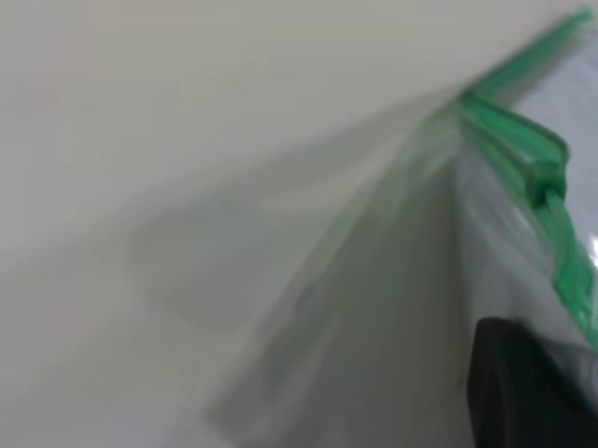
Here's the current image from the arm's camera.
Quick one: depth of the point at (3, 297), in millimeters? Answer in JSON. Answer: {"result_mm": 128}
